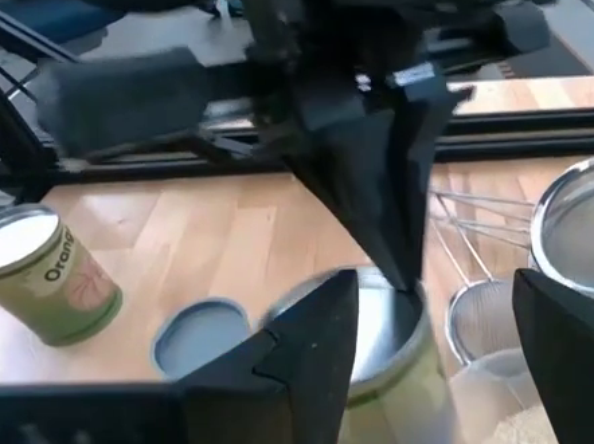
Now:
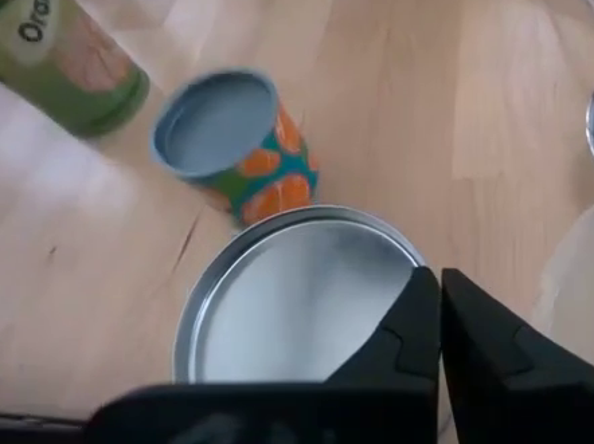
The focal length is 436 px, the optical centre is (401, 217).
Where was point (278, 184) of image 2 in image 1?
hidden
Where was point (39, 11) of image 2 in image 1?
[62, 259]
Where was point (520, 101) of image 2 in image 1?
hidden
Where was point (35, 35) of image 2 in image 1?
[55, 276]
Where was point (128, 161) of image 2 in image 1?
[104, 364]
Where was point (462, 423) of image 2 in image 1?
on the gripper
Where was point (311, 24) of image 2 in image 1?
[258, 248]
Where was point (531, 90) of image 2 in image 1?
hidden
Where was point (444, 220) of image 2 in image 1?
hidden
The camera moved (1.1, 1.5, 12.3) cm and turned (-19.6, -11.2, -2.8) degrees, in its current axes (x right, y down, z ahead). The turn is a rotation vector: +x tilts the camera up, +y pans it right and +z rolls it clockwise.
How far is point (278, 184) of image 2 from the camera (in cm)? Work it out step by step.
Same point in image 1: hidden, so can't triangulate
Depth by eye ≈ 21.6 cm
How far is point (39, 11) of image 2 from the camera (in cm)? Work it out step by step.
Same point in image 1: (62, 259)
Lens distortion: small
Corrected for the turn = (62, 259) rotated by (19.6, 11.2, 2.8) degrees = (177, 98)
Shift in x = 177 - 39 = 138 px
Pixels from centre = 177 - 401 = -224 px
Depth = (focal length * move right - pixels from centre * move ahead) / shift = (436 * 1.1 - (-224) * 12.3) / 138 = (479.6 - (-2755.2)) / 138 = 3234.8 / 138 = 23.4 cm
